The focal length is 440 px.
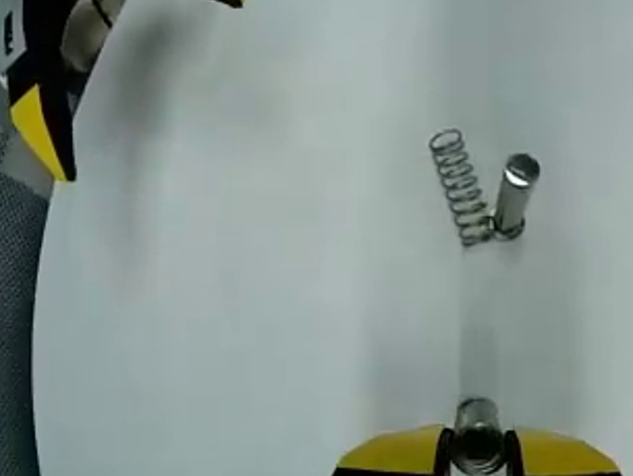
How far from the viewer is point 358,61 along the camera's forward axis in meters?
0.23

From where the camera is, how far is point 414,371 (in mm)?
173

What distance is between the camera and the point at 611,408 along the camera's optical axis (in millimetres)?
141

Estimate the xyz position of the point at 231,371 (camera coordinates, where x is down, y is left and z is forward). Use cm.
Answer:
(6.0, 4.3, 20.0)

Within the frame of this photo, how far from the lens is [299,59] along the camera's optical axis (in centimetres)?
23.9

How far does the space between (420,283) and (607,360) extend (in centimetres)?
8.7

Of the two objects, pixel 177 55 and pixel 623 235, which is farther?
pixel 177 55

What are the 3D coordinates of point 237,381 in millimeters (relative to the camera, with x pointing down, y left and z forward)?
(65, 40, 198)

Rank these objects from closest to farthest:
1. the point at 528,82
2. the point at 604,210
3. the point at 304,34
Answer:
the point at 604,210, the point at 528,82, the point at 304,34

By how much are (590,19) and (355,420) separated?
24.4cm

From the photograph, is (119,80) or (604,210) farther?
(119,80)

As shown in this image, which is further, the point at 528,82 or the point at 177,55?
the point at 177,55

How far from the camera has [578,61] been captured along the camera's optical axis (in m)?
0.19

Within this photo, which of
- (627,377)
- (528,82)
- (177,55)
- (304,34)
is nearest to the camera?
(627,377)

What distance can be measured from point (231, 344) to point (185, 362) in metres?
0.03

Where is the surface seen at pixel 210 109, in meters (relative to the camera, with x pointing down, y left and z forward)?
(-0.073, 0.066, 0.248)

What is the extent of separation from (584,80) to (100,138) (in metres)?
0.30

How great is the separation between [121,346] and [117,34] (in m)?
0.24

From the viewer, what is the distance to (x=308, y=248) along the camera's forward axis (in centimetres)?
20.3

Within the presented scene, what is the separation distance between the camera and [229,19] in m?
0.27

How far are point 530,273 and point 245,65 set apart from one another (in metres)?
0.20

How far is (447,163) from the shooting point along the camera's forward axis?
0.19 metres

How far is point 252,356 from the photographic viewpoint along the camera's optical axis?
7.81 inches
